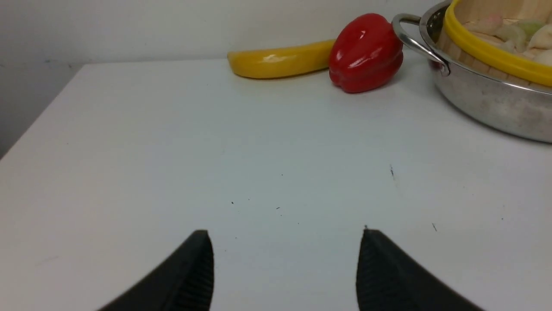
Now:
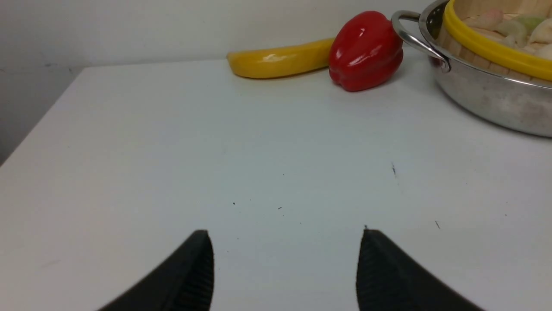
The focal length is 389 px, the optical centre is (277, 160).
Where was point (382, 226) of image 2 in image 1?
[381, 227]
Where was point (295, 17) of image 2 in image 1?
[296, 18]
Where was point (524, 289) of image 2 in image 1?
[520, 292]
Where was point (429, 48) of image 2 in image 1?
[429, 52]
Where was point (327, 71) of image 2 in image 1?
[327, 72]
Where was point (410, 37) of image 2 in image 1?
[411, 40]
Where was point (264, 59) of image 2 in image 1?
[264, 60]
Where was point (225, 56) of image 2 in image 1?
[225, 55]
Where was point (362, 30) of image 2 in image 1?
[363, 32]
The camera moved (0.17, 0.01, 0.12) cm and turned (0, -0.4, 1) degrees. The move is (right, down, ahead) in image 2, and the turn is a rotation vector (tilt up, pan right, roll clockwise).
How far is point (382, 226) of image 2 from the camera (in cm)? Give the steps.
Match in image 1: (381, 227)
Lens distortion: small
Without the rotation = (381, 227) rotated by (0, 0.4, -1) degrees = (385, 225)
Shift in x = 385 − 382 = 3 px, too small to triangulate
Estimated depth ≈ 31.2 cm
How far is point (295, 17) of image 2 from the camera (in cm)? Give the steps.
Match in image 1: (296, 18)
Lens distortion: small
Without the rotation = (296, 18) rotated by (0, 0.4, -1) degrees = (296, 18)
Shift in x = 296 − 295 = 1 px, too small to triangulate
Estimated depth ≈ 51.7 cm
